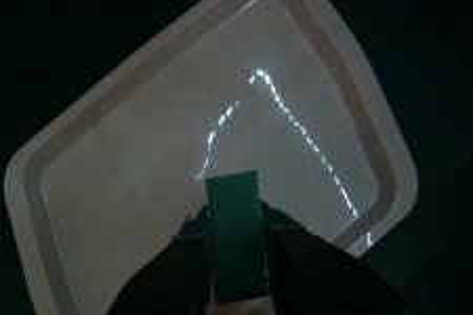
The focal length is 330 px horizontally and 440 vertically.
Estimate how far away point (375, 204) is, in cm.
18.8
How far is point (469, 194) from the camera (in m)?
0.188
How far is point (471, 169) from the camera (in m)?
0.189
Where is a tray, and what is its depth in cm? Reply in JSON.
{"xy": [261, 76], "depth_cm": 20.5}
